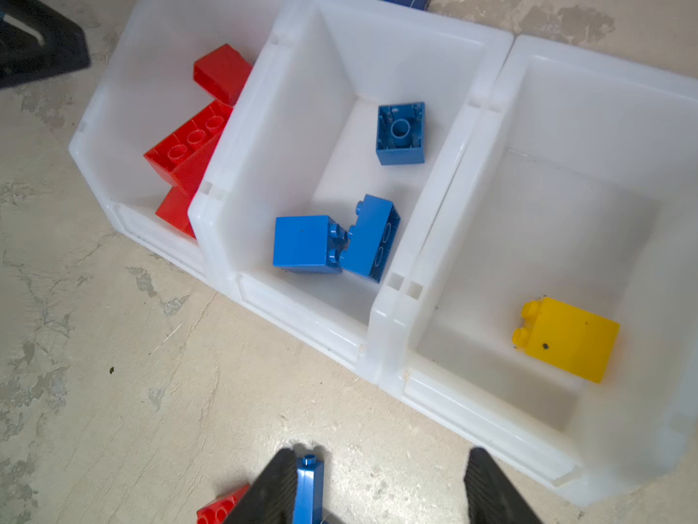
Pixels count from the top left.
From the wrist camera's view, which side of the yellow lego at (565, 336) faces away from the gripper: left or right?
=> Right
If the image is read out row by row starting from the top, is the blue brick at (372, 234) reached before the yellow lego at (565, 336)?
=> Yes
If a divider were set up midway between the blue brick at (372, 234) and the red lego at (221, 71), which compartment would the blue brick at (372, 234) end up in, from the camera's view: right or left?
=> Right
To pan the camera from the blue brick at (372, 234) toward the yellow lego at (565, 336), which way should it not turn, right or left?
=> Left
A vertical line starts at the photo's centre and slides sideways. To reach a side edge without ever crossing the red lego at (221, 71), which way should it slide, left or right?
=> Right
